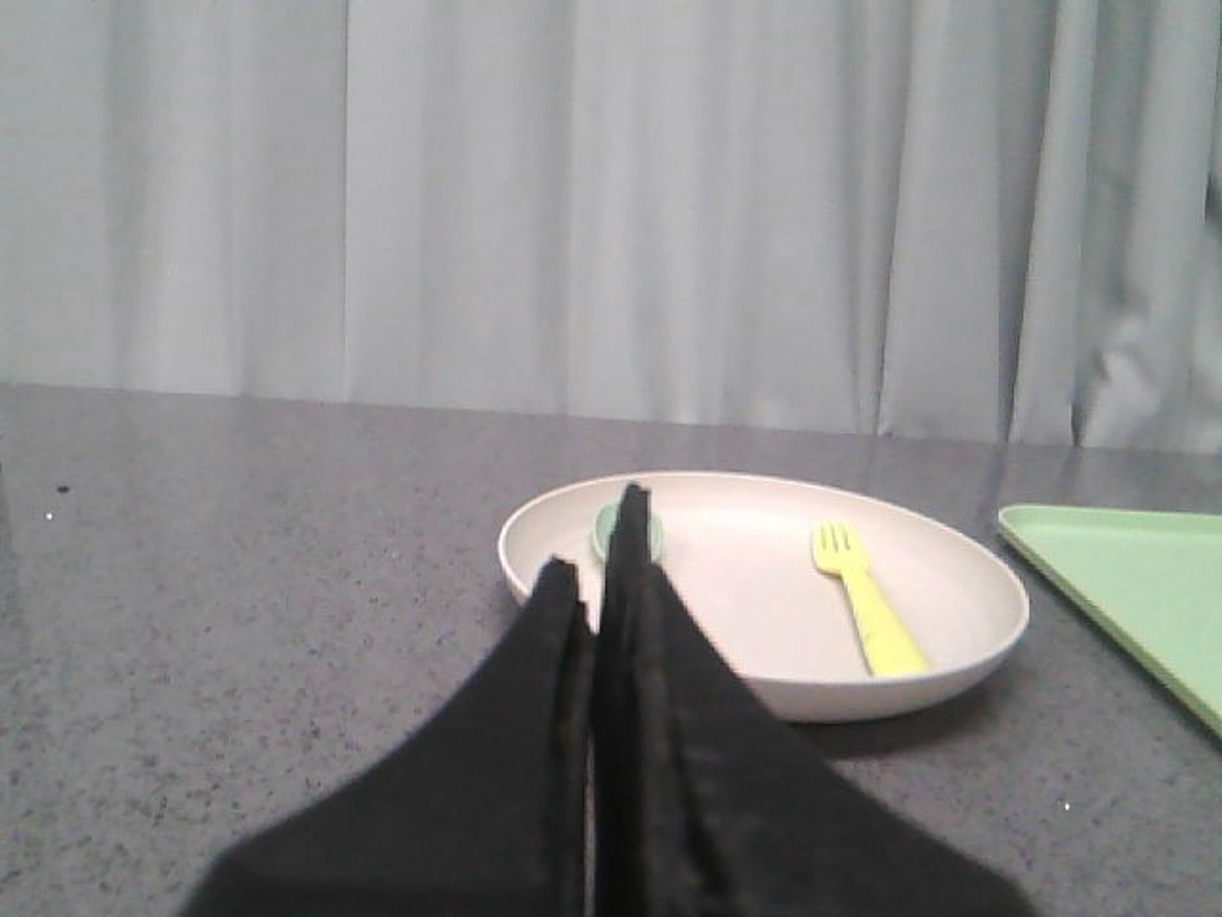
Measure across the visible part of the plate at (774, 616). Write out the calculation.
Actual size ≈ 21.7 cm
Edges: (515, 512), (1000, 661)
Size in the image = √((1000 − 515)² + (661 − 512)²) = 507 px
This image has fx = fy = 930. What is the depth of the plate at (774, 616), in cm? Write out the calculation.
Distance = focal length × actual size / size in the image = 930 × 21.7 / 507 = 39.8 cm
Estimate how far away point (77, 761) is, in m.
0.29
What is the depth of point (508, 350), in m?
0.77
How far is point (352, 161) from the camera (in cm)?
72.9
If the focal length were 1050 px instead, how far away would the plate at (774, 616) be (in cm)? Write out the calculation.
Distance = focal length × actual size / size in the image = 1050 × 21.7 / 507 = 44.9 cm
